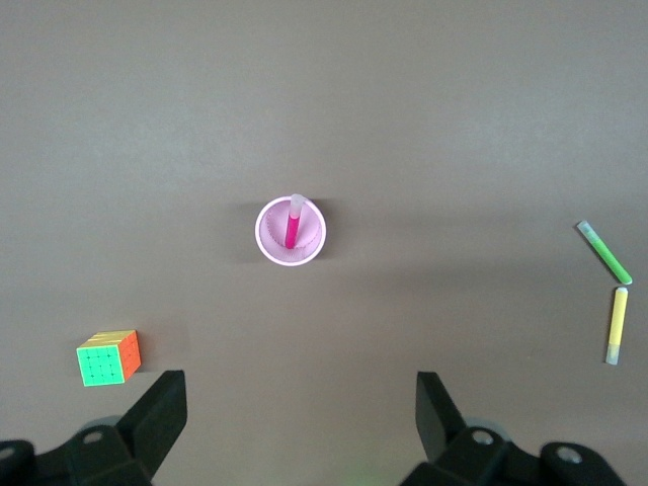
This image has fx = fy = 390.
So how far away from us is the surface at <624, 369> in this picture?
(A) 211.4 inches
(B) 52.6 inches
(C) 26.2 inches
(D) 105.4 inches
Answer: (C) 26.2 inches
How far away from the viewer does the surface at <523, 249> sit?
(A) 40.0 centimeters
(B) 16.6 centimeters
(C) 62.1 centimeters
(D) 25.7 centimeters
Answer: (C) 62.1 centimeters
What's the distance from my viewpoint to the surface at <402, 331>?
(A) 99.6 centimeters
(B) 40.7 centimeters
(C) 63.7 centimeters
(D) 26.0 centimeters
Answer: (C) 63.7 centimeters
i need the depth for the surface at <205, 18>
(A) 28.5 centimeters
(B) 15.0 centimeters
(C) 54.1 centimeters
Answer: (C) 54.1 centimeters
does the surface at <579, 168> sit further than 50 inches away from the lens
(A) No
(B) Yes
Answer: (A) No
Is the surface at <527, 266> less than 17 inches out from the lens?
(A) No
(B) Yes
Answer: (A) No
